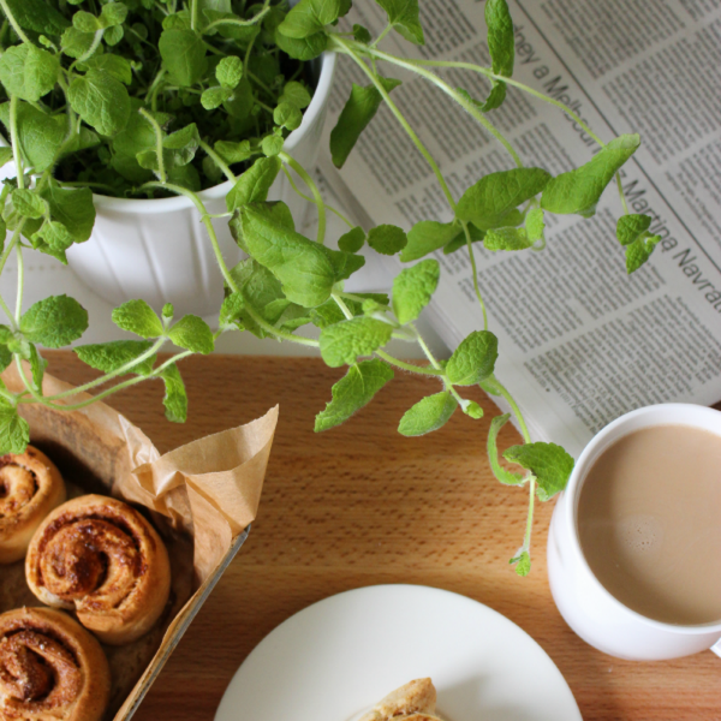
In the real world, how long is the mint leaf @ (588, 179)? -> Approximately 1.7 inches.
Can you estimate how wide the swirled pastry @ (101, 567) actually is? -> Approximately 2.7 inches.
For the log: distance between the mint leaf @ (588, 179) and the white ceramic pot @ (180, 236)? -> Approximately 6.4 inches.
